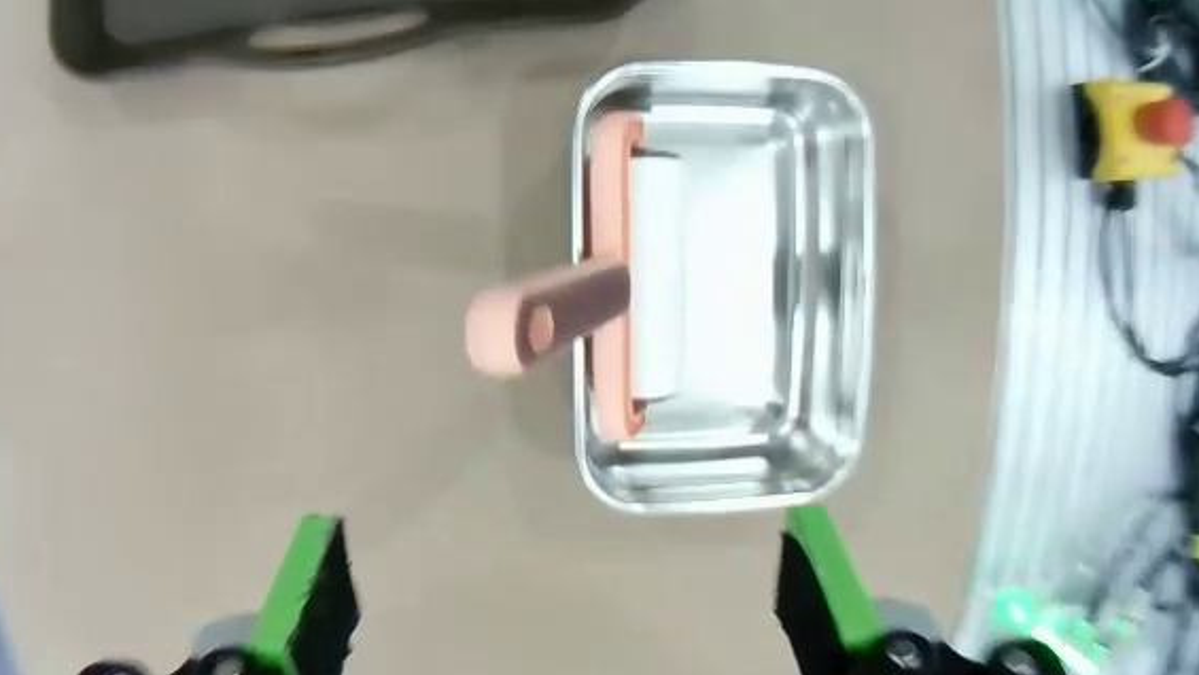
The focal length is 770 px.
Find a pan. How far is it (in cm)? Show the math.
Position in the image: (822, 283)
Endpoints: (722, 62), (722, 512)
Size in pixels = 512 − 62 = 450 px
Actual size ≈ 18.7 cm
Depth = focal length × actual size ÷ size in pixels = 770 × 18.7 ÷ 450 = 32.0 cm
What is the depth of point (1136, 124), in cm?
45.7
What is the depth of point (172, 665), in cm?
37.3
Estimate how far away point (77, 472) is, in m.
0.352
